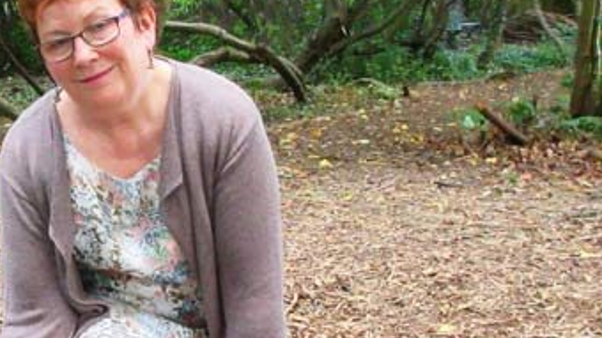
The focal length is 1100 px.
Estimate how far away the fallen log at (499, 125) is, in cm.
680.5
